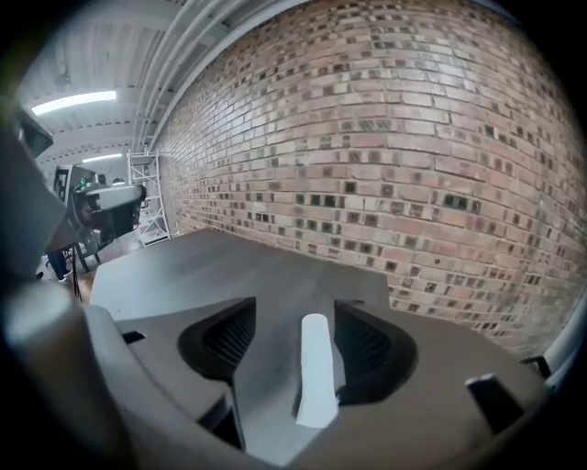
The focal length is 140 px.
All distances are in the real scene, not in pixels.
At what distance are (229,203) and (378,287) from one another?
0.995 m

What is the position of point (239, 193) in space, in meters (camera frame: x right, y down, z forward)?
(-0.347, -0.248, 0.847)

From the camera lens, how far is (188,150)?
3.691 ft

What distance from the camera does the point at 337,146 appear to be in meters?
0.479

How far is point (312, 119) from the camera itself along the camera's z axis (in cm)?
49.3

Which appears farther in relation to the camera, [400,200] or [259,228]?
[259,228]

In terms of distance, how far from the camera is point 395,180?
1.348ft

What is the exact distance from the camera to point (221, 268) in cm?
49.4

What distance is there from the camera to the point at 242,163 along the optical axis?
2.511 feet

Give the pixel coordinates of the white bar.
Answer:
(314, 368)

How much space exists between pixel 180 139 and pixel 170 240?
4.582 ft

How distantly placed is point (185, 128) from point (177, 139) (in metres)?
0.333

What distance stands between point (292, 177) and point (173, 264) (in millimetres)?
671

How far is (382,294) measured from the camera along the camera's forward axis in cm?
36.0

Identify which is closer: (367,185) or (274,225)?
(367,185)

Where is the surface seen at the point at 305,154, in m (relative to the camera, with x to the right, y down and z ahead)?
(0.057, -0.336, 0.556)

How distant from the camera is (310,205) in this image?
61.6 cm

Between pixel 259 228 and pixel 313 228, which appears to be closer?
pixel 313 228
